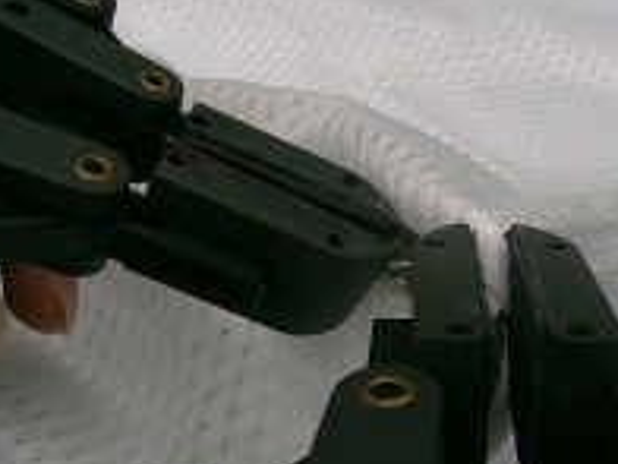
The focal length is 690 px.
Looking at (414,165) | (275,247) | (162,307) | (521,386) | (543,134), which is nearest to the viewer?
(521,386)

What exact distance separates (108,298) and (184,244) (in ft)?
0.28

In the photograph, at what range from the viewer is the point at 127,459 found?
16.6cm

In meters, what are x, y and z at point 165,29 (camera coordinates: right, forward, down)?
(-0.056, 0.294, -0.081)

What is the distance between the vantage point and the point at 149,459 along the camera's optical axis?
16.6 cm

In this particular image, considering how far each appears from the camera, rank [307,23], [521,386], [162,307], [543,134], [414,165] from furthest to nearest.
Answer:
[307,23], [543,134], [162,307], [414,165], [521,386]

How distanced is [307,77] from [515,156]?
87 millimetres

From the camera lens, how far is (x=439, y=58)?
10.45 inches

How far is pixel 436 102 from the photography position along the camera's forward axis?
245 millimetres

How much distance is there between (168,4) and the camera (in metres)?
0.31

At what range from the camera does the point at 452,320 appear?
82 millimetres

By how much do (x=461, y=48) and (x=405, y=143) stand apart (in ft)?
0.42

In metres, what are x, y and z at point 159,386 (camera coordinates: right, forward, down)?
(-0.036, 0.178, 0.039)

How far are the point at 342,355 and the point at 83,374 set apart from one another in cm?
6.9

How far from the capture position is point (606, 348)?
2.85 inches

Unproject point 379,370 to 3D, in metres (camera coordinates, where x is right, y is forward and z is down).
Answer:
(0.008, 0.076, 0.015)

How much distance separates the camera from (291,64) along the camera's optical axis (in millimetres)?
270

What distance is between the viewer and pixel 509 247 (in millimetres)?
106

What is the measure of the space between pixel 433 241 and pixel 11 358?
129mm

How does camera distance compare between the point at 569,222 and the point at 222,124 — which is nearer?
the point at 222,124

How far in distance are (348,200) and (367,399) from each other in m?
0.06

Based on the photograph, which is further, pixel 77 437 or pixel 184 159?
pixel 77 437

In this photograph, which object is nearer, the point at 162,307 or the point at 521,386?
the point at 521,386
